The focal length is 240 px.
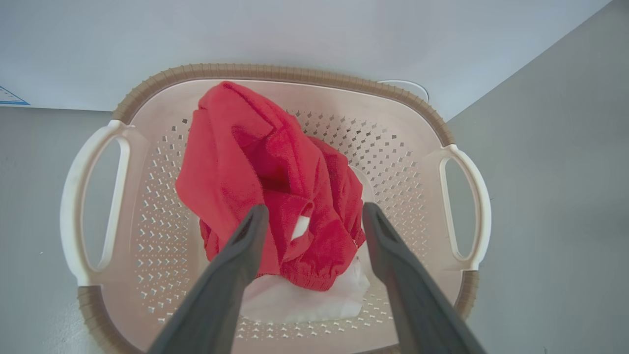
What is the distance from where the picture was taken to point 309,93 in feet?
0.751

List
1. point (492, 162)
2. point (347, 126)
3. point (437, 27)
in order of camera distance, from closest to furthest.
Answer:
point (437, 27) → point (347, 126) → point (492, 162)

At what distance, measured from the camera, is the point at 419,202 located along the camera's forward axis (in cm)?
21.3

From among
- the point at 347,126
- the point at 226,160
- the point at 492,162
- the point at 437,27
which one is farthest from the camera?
the point at 492,162

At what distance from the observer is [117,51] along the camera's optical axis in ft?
0.633

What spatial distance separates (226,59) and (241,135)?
0.111 metres

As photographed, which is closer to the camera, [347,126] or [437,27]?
[437,27]

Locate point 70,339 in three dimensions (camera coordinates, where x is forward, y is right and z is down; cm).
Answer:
(23.8, -26.0, 17.9)

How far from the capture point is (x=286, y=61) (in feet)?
0.689

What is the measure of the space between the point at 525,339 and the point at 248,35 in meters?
0.539

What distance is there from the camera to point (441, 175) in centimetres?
19.7

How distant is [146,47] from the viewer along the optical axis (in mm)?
190

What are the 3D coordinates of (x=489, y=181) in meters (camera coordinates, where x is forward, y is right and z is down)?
(0.397, 0.295, 0.016)

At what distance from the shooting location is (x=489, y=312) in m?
0.343

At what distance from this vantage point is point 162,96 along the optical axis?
7.82 inches

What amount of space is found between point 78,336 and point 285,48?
362mm

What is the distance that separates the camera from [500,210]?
39.0 centimetres

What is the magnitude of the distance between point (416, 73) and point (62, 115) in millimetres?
423

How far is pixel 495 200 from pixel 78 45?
1.822 feet

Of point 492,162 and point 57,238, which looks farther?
point 492,162

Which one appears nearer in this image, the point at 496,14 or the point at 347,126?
the point at 496,14

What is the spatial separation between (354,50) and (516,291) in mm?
435

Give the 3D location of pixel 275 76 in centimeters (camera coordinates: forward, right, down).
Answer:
(21.7, -3.5, -8.7)
